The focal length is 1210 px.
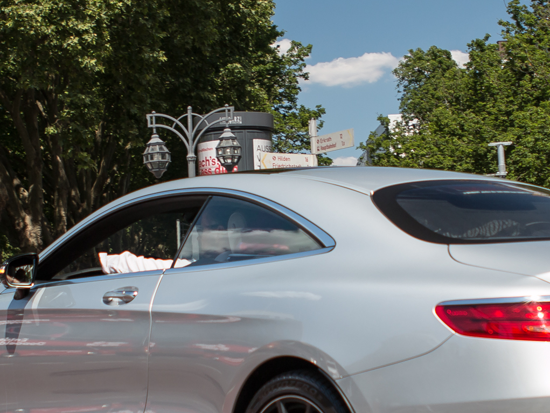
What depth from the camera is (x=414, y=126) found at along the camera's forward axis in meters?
72.7

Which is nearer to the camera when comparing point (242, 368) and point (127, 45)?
point (242, 368)

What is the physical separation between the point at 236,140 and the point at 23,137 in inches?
232

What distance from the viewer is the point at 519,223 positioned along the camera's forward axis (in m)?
4.43

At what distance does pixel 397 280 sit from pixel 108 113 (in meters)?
25.8

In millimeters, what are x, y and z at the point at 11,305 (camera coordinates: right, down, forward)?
(-1243, 470, 5767)

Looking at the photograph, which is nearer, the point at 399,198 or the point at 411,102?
the point at 399,198

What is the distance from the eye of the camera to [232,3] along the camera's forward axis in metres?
29.0

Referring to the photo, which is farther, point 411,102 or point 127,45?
point 411,102

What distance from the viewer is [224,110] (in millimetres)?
25994

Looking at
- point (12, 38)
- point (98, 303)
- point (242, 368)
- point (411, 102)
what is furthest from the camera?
point (411, 102)

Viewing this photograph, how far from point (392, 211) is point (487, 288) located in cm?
73

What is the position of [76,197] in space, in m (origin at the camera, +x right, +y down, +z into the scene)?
(-5.28, -0.24, 32.43)

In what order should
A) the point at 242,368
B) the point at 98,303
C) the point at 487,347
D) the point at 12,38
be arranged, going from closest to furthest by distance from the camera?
the point at 487,347 → the point at 242,368 → the point at 98,303 → the point at 12,38

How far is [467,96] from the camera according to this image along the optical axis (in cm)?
5973

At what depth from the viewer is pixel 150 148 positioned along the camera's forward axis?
25484 mm

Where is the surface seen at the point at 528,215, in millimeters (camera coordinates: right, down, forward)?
(952, 35, 4532)

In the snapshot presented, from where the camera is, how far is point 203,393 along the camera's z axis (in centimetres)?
453

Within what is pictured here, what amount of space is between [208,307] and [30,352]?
4.20ft

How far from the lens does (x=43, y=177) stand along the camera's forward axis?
3371cm

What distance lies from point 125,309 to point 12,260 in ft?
3.38

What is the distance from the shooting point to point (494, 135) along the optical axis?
47.8 m

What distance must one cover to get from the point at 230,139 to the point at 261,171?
19850 millimetres
